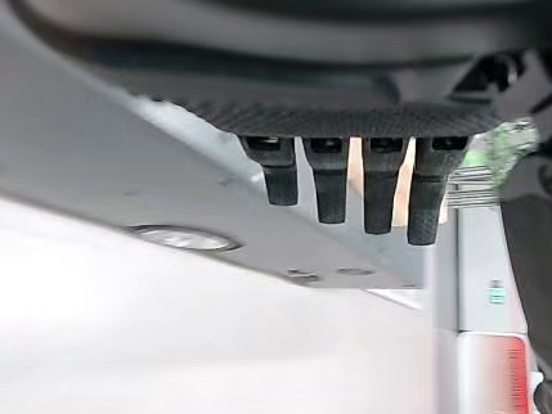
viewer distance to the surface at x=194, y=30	0.059 m
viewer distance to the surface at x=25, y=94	0.401 m
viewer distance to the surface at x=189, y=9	0.058 m
